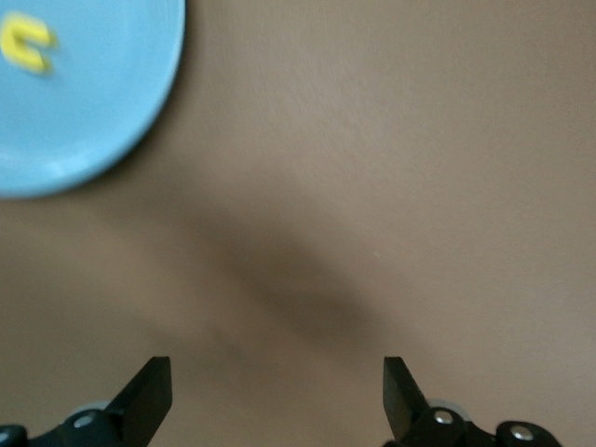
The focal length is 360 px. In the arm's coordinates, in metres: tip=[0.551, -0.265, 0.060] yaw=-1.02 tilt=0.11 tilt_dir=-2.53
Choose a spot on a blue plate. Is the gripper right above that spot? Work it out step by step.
Blue plate: pixel (71, 118)
Spot straight below the gripper: (284, 303)
Offset right in the image ≈ -0.117 m
Offset up in the image ≈ 0.117 m
Image right, in the arm's axes = (cos(yaw), sin(yaw)) = (cos(-1.02), sin(-1.02)) = (0.523, -0.852)
Image up, in the arm's axes = (-sin(yaw), cos(yaw)) = (0.852, 0.523)
Move = offset right × image right + offset up × image up = -0.117 × (0.523, -0.852) + 0.117 × (0.852, 0.523) = (0.038, 0.161) m
New position = tip + move = (0.551, -0.265) + (0.038, 0.161) = (0.589, -0.104) m
Distance to move = √(0.038² + 0.161²) = 0.165 m
Lined up (within 0.02 m)? 0.165 ≥ 0.02, so no
